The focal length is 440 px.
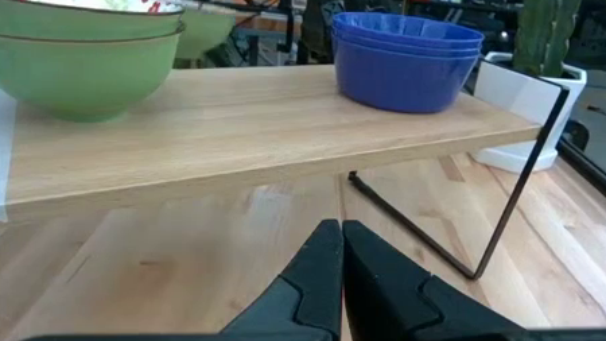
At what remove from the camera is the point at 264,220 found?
44.4cm

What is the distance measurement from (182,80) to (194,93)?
3.7 cm

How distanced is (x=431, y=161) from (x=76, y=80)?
1.610 feet

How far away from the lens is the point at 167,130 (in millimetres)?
261

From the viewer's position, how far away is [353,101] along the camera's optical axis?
13.56 inches

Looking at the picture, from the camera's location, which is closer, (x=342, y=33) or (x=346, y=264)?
(x=346, y=264)

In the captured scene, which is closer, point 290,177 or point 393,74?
point 290,177

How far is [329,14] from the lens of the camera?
0.66m

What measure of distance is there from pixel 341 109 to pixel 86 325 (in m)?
0.24

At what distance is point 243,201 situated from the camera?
0.47m

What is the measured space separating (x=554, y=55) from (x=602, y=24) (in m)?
4.07

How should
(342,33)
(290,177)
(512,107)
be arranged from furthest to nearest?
1. (512,107)
2. (342,33)
3. (290,177)

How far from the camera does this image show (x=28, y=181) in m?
0.20

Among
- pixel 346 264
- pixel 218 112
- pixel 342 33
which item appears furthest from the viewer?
pixel 342 33

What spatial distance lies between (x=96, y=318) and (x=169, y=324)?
51 millimetres

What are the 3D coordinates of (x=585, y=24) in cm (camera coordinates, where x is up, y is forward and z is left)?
(128.7, 379.3, -249.6)

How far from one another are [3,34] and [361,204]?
1.194 feet

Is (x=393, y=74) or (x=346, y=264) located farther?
(x=393, y=74)

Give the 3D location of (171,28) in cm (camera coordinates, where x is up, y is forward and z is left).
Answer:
(8.2, 25.6, 7.7)

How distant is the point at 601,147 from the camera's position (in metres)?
3.15

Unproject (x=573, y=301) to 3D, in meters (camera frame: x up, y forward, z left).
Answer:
(-0.113, 0.370, -0.234)

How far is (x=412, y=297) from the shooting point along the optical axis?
0.220 ft

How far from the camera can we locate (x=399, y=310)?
6.4 centimetres
